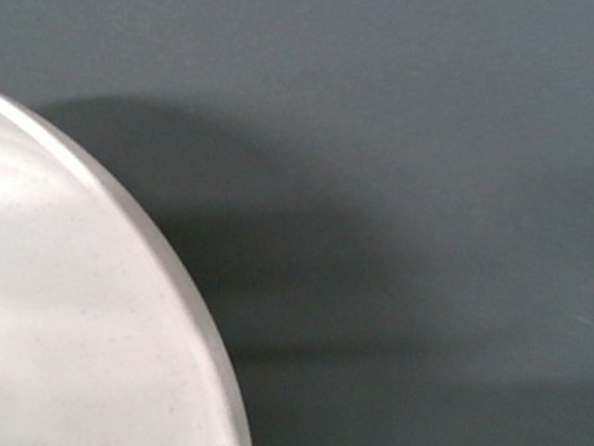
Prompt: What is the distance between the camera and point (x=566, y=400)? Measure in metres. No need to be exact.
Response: roughly 0.22 m

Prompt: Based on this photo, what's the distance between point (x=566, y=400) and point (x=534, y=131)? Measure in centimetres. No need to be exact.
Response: roughly 9 cm

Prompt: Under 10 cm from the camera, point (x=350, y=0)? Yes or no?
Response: no

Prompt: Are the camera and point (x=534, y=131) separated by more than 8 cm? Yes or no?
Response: yes

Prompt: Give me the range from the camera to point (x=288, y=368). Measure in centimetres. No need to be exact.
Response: roughly 23 cm

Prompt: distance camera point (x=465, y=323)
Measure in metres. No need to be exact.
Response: roughly 0.22 m

